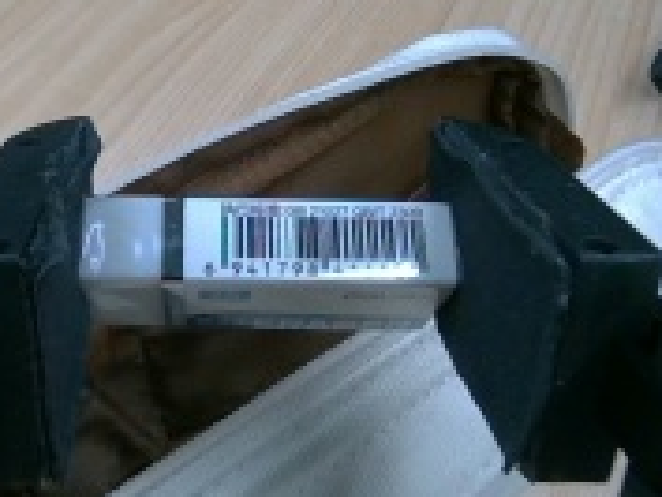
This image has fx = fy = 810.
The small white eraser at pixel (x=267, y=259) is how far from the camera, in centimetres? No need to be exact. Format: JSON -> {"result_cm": 9}
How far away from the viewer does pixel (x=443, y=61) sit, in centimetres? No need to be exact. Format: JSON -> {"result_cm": 18}
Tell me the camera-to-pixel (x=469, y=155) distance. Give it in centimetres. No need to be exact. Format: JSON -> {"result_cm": 10}
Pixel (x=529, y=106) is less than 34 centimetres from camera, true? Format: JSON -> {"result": true}
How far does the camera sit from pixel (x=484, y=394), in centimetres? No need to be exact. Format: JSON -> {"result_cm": 10}
